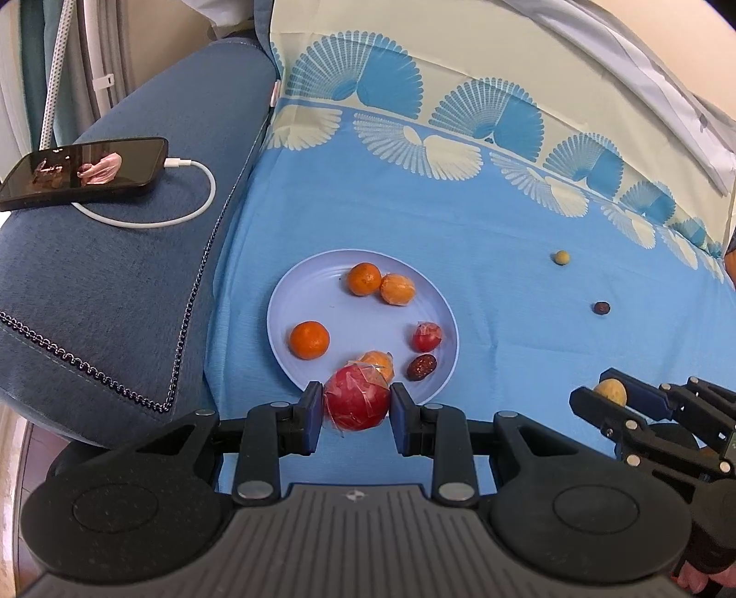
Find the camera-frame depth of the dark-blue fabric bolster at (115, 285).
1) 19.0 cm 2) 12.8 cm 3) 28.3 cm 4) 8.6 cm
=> 1)
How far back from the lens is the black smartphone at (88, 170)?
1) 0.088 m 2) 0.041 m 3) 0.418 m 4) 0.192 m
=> 4)
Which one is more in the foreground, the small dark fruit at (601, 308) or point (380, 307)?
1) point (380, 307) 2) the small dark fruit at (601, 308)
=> 1)
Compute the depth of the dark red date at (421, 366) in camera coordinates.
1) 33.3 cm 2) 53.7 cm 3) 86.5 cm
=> 1)
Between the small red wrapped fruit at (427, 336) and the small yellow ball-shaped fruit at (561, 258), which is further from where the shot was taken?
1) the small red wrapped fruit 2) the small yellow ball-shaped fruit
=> 2)
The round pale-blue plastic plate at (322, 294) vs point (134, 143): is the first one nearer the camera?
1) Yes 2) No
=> 2)
